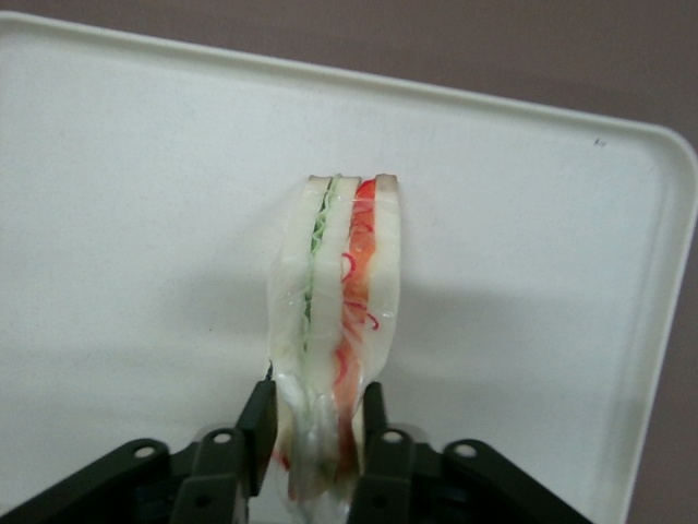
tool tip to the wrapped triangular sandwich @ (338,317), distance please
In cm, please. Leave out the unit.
3.6
